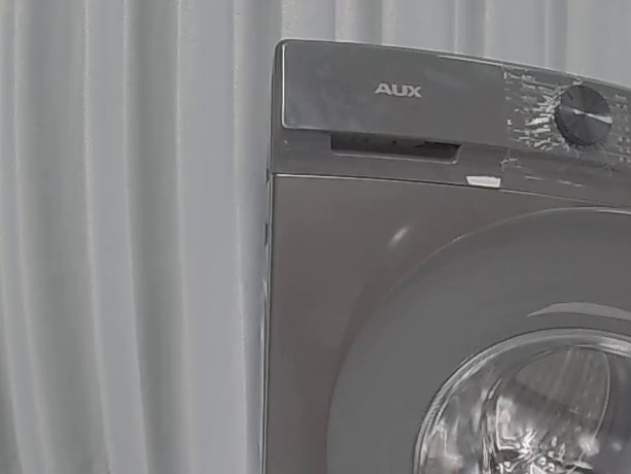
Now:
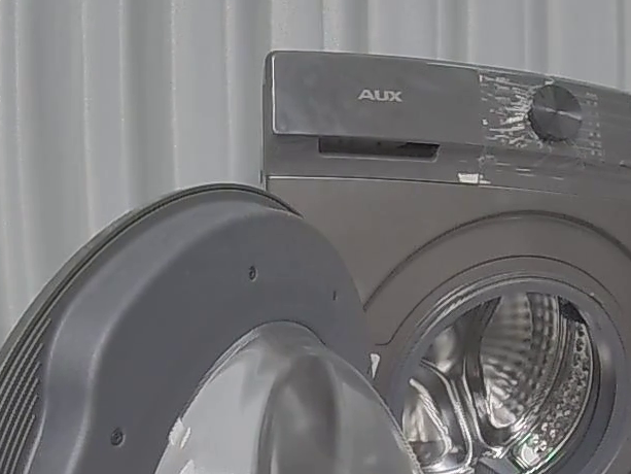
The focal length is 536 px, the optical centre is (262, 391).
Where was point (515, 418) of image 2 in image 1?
[524, 432]
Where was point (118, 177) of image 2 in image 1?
[119, 173]
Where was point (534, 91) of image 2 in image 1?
[562, 91]
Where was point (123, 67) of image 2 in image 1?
[126, 59]
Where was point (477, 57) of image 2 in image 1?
[497, 57]
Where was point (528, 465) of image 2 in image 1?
out of view
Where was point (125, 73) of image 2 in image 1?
[128, 65]
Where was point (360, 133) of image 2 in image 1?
[376, 130]
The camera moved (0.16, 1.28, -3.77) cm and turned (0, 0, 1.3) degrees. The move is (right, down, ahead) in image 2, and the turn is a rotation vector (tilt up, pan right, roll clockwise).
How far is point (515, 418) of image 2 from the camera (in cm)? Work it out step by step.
In image 1: (524, 432)
Lens distortion: too large to triangulate
Estimated depth: about 81.7 cm
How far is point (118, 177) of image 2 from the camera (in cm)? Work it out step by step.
In image 1: (119, 173)
Lens distortion: too large to triangulate
Estimated depth: about 97.9 cm
